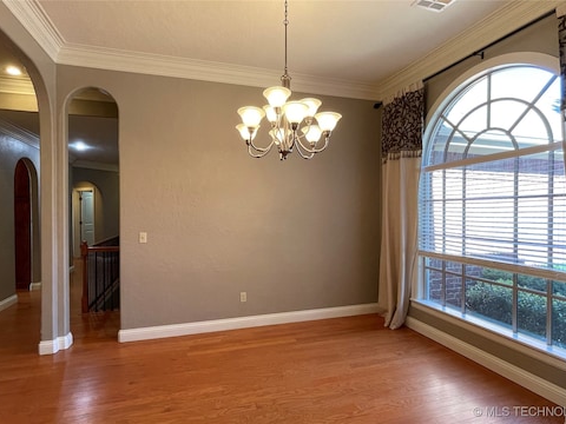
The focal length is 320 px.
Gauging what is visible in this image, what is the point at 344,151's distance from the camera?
4227 millimetres

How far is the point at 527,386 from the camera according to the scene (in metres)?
2.57

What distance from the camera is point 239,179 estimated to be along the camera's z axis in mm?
3776

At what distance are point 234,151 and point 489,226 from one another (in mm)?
2734

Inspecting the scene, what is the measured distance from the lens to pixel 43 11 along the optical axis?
101 inches

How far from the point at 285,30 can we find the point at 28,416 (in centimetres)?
356

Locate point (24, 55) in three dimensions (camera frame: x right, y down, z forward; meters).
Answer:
(-2.17, -1.31, 2.61)

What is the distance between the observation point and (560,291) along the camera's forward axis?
8.12 feet

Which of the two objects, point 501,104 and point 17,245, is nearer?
point 501,104

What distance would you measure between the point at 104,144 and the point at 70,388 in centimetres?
530

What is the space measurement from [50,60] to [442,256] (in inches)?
175

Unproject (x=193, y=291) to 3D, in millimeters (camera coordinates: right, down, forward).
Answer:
(-1025, 912, 3618)

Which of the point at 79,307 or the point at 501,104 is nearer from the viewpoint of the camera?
the point at 501,104

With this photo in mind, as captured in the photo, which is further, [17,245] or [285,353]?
[17,245]

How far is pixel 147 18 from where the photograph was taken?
8.78 feet

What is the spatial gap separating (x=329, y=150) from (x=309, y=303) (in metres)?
2.00

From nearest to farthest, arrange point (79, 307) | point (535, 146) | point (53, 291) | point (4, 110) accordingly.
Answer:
point (535, 146) < point (53, 291) < point (4, 110) < point (79, 307)

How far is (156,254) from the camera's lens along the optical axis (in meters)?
3.48

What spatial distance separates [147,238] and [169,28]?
6.85 ft

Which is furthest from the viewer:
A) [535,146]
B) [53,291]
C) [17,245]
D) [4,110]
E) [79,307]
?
[17,245]

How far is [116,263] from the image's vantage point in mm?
6151

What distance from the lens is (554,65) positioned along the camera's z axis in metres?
2.36

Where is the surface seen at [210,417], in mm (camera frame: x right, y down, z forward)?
(-502, 1414, 2173)
